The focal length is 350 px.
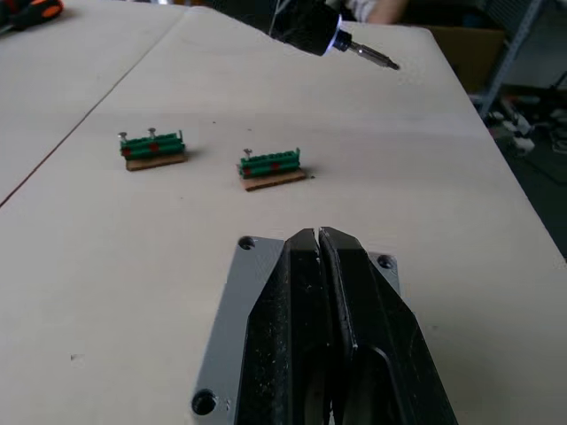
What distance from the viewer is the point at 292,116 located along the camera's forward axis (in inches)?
13.03

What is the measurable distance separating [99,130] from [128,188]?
0.283 ft

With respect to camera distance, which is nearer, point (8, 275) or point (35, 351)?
point (35, 351)

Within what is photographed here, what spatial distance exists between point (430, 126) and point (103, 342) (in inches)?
12.62

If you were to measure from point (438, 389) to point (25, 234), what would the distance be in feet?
0.825

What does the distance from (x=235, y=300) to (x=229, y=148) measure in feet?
0.610

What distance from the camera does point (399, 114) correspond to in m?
0.349

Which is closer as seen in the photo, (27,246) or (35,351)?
(35,351)

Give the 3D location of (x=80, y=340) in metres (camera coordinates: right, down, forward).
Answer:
(-0.104, 0.065, 0.174)

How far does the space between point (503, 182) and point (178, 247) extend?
0.257 meters

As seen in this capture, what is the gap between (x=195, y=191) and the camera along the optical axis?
0.255 metres

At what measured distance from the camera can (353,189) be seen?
26.6 centimetres

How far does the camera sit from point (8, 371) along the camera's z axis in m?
0.162

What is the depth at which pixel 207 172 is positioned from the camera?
27.1cm

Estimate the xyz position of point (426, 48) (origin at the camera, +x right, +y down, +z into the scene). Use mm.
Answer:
(199, -230, 485)

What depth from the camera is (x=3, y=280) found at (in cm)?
19.6

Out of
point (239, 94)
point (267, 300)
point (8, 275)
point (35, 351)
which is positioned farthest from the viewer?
point (239, 94)

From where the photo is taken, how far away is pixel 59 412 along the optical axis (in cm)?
15.1

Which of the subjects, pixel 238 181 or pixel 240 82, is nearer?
pixel 238 181

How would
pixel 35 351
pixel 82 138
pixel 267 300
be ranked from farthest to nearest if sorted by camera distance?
pixel 82 138, pixel 35 351, pixel 267 300

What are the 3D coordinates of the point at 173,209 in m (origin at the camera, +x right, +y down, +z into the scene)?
(-0.077, -0.002, 0.242)

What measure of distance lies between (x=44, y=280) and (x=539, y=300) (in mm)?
289

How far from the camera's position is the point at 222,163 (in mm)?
280
